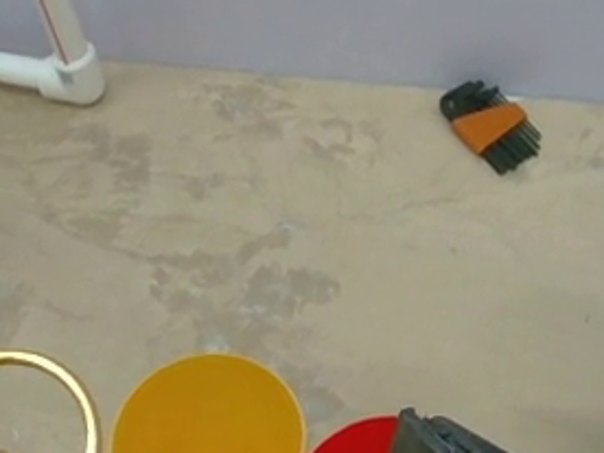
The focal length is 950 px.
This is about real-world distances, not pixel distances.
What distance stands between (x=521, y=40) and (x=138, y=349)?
1.096 ft

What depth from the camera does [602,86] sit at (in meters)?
0.690

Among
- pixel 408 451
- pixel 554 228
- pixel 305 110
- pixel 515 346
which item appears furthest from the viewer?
pixel 305 110

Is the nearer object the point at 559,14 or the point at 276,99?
the point at 559,14

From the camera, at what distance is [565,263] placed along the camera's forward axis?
2.062ft

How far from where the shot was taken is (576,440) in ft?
1.839

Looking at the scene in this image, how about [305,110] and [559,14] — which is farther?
[305,110]

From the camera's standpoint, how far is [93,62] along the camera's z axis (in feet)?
2.320

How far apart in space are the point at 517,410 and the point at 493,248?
0.373 feet

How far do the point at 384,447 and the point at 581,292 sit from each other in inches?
10.28

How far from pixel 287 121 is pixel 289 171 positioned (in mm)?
47

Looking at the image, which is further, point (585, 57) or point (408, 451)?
point (585, 57)

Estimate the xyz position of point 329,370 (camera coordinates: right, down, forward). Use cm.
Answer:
(1.5, 9.0, 59.4)

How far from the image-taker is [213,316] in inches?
24.48

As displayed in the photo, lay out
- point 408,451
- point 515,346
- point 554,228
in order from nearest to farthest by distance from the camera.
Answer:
point 408,451, point 515,346, point 554,228

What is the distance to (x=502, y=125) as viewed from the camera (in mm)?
686

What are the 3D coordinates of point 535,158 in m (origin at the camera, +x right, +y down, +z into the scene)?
(0.158, -0.047, 0.679)

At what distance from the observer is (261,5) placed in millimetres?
691

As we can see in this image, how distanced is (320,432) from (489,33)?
29.8cm

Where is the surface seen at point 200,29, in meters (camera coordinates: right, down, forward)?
(-0.079, -0.150, 0.722)

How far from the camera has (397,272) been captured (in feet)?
2.075

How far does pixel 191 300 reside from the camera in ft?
2.068
